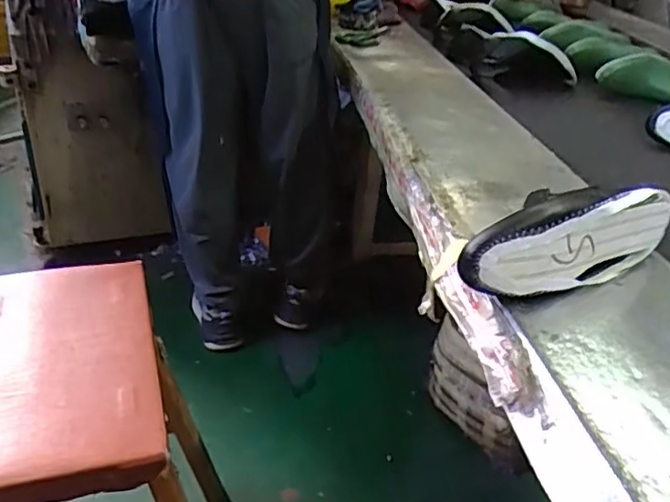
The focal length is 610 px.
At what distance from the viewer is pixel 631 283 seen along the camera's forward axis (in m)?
0.653

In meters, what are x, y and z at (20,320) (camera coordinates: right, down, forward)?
(-0.399, 0.089, 0.785)

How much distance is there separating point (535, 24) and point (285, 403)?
1393 millimetres

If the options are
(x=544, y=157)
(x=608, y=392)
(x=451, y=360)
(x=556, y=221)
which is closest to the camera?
(x=608, y=392)

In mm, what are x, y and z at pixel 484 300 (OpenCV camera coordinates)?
(144, 48, 592)

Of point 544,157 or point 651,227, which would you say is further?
point 544,157

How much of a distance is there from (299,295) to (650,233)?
1000mm

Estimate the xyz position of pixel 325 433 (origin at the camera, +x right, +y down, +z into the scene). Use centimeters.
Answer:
(-2.0, 39.1, 132.2)

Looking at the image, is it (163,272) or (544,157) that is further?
(163,272)

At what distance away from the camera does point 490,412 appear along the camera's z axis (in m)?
1.285

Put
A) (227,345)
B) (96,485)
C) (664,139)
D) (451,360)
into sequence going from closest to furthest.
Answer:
(96,485)
(664,139)
(451,360)
(227,345)

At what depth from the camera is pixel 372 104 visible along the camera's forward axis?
43.19 inches

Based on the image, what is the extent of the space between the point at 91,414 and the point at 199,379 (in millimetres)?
704

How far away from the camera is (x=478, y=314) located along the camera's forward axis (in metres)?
0.593

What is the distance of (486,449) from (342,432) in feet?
0.999

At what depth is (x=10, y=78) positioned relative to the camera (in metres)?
1.555

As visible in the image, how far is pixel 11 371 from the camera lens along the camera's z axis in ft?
2.346

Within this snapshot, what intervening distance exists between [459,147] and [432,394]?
688 mm

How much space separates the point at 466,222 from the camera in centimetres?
74.2

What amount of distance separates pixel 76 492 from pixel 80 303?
0.860ft

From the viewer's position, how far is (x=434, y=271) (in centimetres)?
68.9

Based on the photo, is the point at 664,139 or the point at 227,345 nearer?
the point at 664,139

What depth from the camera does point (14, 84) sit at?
62.42 inches
